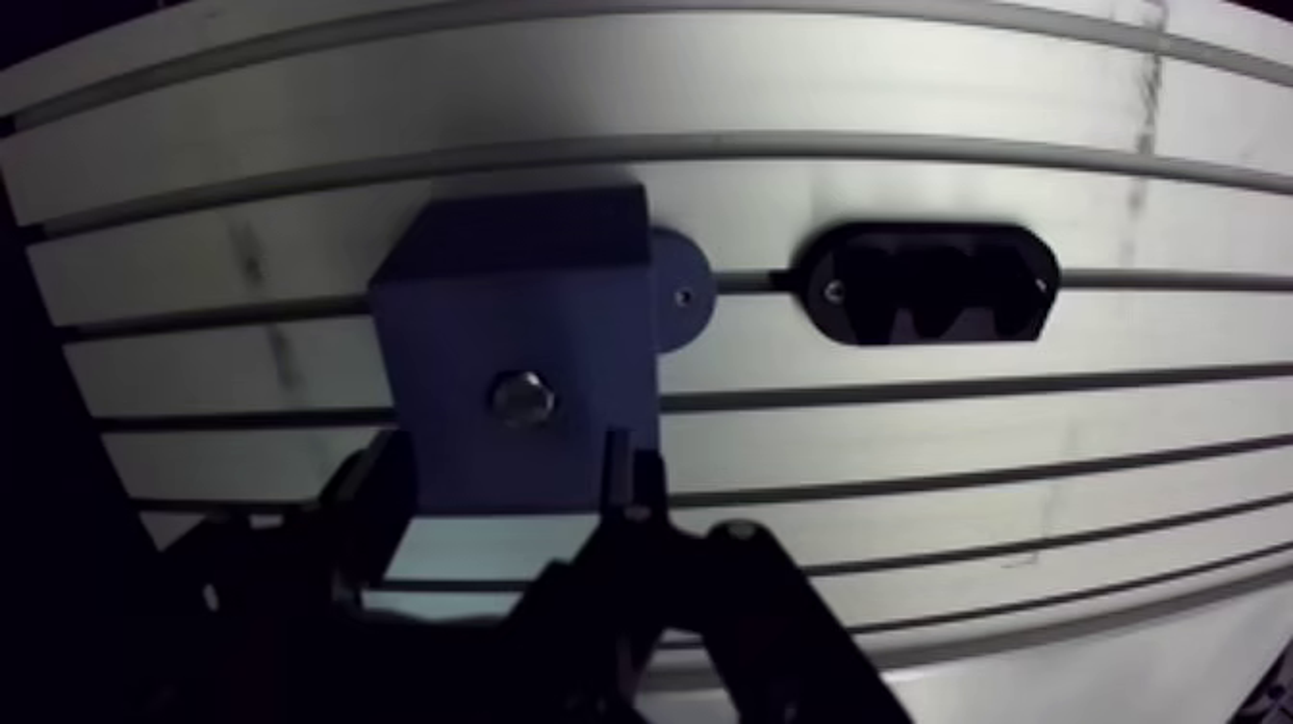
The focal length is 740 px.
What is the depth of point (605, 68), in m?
0.219
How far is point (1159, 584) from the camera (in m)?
0.366
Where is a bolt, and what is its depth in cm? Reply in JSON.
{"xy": [522, 397], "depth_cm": 19.8}
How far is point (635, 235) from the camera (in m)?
0.198
